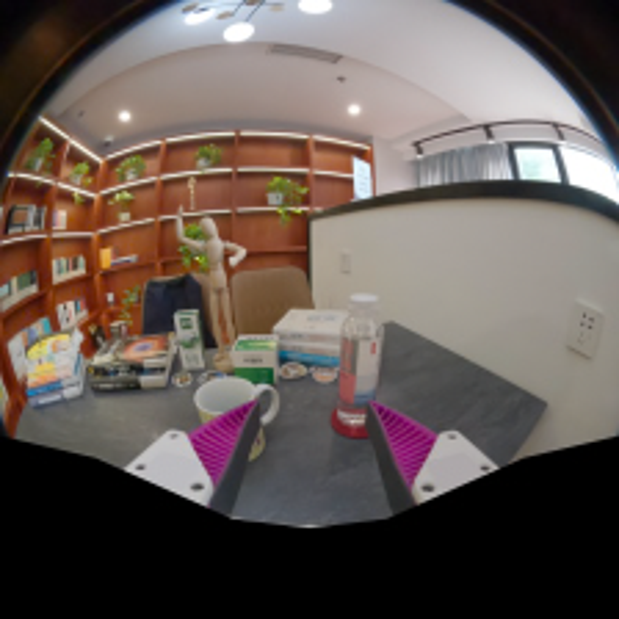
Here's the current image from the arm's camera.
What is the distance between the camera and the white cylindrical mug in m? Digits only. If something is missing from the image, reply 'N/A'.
0.29

